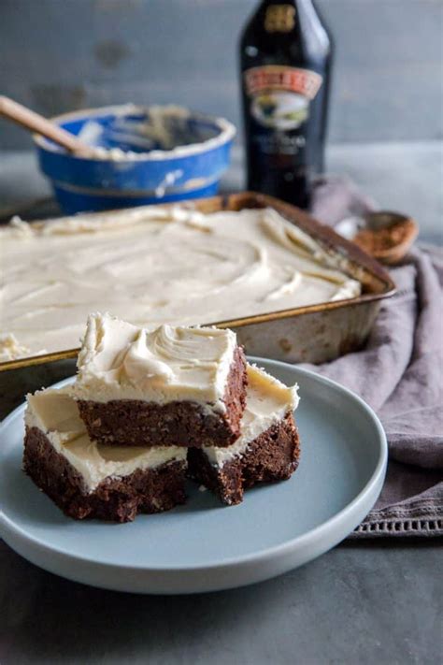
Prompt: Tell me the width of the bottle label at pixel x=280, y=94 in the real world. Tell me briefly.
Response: 0.07 metres

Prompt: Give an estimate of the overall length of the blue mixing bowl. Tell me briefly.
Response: Maybe 0.19 metres.

